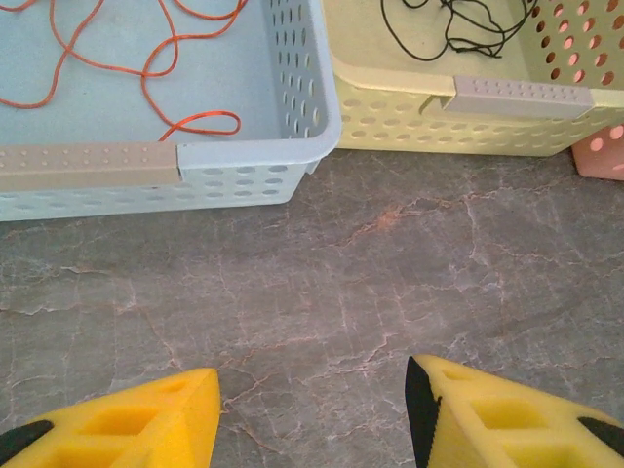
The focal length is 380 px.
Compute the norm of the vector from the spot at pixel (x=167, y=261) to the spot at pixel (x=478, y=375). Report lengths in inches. 7 inches
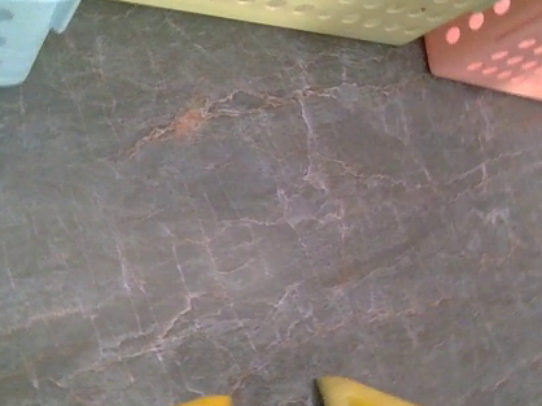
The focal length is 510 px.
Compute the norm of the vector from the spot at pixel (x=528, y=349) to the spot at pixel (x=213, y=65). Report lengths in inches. 10 inches
